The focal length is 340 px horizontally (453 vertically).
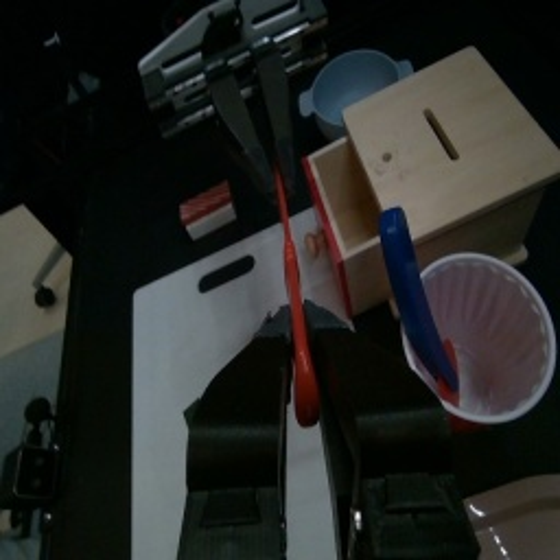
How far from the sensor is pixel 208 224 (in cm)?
45.2

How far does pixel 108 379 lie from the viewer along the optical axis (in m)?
0.410

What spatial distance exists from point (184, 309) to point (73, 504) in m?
0.193

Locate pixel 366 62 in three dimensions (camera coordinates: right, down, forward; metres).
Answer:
(0.118, -0.229, 0.476)

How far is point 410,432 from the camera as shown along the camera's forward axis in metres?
0.072

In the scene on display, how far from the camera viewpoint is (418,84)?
0.331 m

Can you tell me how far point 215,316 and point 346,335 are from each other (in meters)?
0.315

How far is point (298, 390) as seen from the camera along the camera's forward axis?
101 millimetres

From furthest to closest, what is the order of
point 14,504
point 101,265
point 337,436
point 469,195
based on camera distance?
1. point 101,265
2. point 14,504
3. point 469,195
4. point 337,436

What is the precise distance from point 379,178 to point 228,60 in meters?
0.149

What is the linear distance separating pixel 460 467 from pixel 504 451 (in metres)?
0.037

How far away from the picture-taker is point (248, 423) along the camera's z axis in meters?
0.073

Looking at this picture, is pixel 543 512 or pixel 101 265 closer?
pixel 543 512

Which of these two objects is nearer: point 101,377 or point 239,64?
point 239,64

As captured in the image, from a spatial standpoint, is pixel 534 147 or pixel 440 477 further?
pixel 534 147

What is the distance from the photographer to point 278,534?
67mm

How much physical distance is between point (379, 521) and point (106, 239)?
52.4 centimetres

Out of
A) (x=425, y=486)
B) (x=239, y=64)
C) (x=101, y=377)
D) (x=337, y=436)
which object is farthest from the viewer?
(x=101, y=377)

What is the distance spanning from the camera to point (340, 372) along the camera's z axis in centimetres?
9.0

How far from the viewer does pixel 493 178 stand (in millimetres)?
275

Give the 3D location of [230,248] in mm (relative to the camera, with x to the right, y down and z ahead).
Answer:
(-66, -31, 438)

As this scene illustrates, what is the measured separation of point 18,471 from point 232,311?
244 millimetres

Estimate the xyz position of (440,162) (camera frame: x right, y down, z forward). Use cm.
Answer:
(13.6, -7.6, 29.1)
